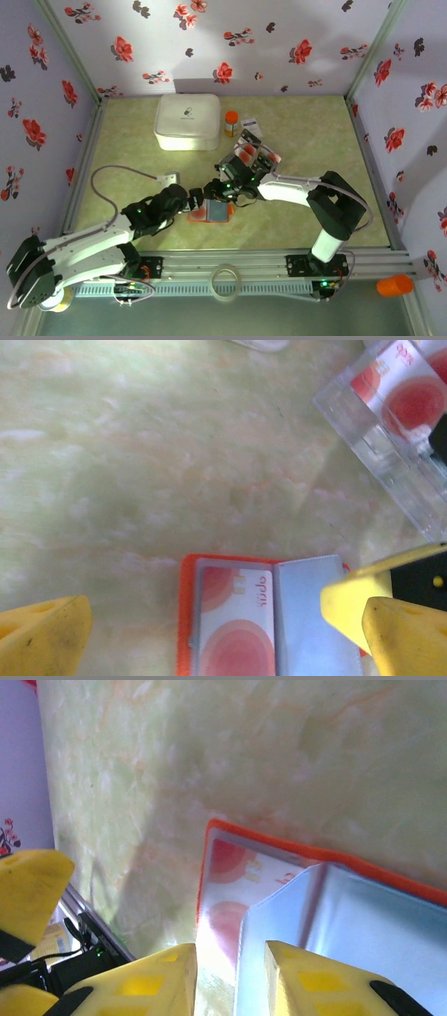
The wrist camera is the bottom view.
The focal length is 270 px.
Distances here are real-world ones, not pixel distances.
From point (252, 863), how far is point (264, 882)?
11mm

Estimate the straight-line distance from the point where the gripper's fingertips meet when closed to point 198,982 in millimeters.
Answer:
157

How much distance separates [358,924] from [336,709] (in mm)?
93

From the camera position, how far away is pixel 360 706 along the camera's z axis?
0.108 meters

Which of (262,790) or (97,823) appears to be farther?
(97,823)

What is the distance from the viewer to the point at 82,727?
30.6 centimetres

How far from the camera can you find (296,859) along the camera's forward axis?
12.6cm

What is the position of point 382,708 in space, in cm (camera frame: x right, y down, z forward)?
(6.0, -5.4, 10.3)

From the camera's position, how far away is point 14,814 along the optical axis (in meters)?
0.497

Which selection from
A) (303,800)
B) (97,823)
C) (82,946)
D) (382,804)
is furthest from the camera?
(82,946)

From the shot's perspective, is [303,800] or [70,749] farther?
[70,749]

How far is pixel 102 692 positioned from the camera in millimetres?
257

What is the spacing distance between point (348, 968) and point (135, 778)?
0.740 feet

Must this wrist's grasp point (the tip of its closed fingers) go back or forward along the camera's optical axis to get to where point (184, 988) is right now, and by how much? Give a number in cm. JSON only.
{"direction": "back", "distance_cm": 2.0}

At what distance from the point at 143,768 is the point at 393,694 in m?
0.185

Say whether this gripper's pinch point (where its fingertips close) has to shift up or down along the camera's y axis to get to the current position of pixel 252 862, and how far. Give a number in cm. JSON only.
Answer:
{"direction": "up", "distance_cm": 2.9}

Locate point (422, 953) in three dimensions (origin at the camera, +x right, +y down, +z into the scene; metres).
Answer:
(0.076, 0.041, 0.104)

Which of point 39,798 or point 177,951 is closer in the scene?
point 177,951

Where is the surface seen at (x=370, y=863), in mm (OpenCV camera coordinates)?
(62, 7, 116)

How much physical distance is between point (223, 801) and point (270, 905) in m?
0.072

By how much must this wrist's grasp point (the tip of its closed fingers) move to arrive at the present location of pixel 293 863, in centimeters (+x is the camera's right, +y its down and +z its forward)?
(3.0, -2.9, 3.4)

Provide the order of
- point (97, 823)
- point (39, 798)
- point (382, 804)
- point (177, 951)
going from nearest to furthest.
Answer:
point (177, 951) < point (382, 804) < point (97, 823) < point (39, 798)

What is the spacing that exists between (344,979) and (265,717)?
0.407 feet

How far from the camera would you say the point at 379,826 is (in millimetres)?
111

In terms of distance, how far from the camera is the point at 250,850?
0.138m

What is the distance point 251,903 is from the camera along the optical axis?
0.145m

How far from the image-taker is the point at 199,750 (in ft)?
0.584
